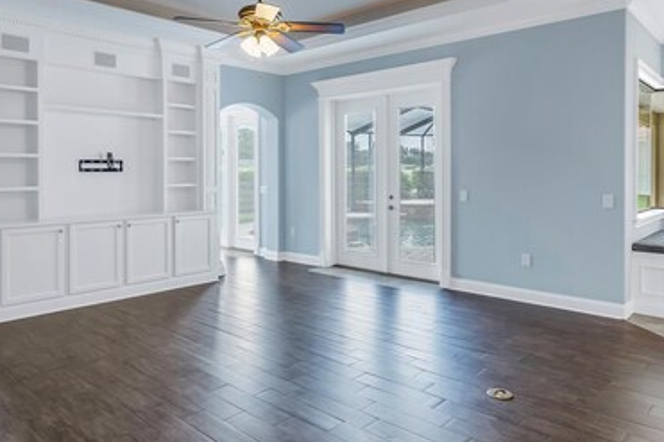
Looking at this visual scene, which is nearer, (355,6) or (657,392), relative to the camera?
(657,392)

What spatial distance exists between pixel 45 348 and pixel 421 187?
446cm

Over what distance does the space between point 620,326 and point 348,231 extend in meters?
3.72

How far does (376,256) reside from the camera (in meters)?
7.11

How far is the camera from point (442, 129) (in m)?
6.05

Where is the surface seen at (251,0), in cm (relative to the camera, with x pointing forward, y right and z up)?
(530, -85, 232)

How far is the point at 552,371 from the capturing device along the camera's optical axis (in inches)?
143

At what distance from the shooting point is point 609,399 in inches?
126

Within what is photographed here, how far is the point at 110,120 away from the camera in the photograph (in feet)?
19.1

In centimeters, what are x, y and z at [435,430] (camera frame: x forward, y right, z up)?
(281, 55, -111)

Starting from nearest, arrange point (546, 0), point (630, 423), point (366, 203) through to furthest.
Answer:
point (630, 423)
point (546, 0)
point (366, 203)

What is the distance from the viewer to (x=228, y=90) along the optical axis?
7177mm

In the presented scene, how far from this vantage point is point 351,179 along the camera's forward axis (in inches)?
290

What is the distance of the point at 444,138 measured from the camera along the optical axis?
19.8ft

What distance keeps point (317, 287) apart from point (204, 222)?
162cm

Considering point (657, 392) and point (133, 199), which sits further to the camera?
point (133, 199)

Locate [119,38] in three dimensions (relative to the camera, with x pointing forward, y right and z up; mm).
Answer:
(5651, -2395, 2058)

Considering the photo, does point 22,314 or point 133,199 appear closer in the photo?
point 22,314

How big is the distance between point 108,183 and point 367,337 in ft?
11.6

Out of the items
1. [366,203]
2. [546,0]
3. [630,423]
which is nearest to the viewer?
[630,423]

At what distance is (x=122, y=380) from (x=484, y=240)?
3.97 meters

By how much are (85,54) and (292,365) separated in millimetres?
4107

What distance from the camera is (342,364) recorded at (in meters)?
3.74
